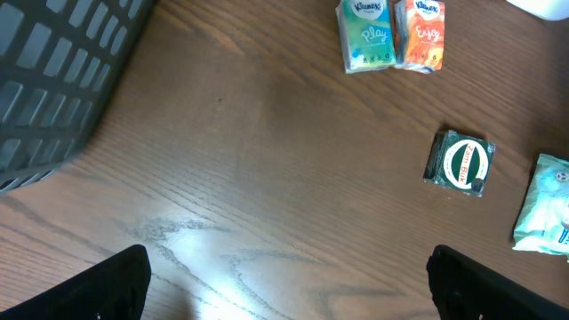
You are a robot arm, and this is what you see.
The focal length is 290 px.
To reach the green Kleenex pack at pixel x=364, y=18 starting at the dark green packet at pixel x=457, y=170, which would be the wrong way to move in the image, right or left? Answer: right
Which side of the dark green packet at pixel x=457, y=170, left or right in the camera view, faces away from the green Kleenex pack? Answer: right
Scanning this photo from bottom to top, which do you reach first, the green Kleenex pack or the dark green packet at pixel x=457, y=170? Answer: the dark green packet
